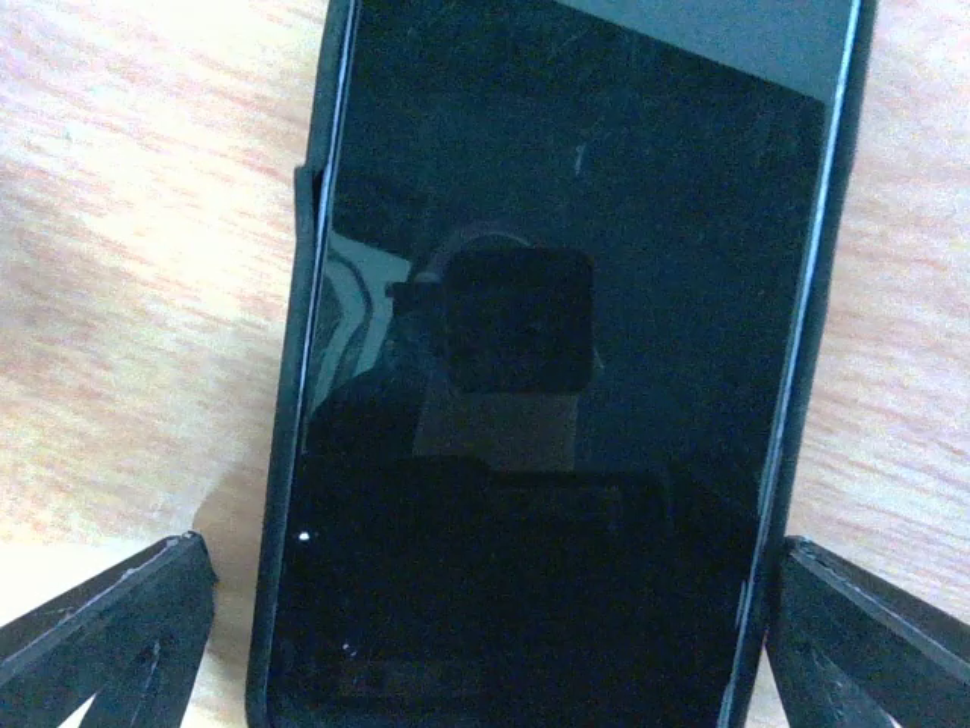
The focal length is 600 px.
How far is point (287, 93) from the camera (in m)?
0.094
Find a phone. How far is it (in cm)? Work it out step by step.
Location: (570, 205)
Edges: (287, 337), (809, 386)
Size in pixels = sqrt((809 - 287)^2 + (386 - 337)^2) = 524 px
Actual size: about 8.0 cm
Depth = focal length * actual size / size in pixels = 600 * 8.0 / 524 = 9.2 cm
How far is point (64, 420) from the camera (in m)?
0.096
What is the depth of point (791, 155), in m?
0.089
